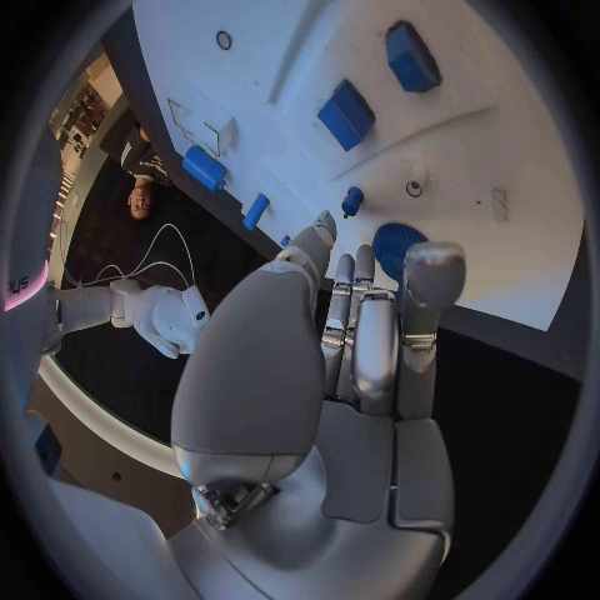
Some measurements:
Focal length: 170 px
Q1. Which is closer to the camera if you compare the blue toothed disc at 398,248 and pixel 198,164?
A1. The blue toothed disc at 398,248.

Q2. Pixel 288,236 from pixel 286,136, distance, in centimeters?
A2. Approx. 15.8 cm.

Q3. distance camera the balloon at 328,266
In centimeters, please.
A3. I'd need a view that shows the balloon, and this one doesn't.

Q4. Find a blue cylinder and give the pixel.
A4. 204,166

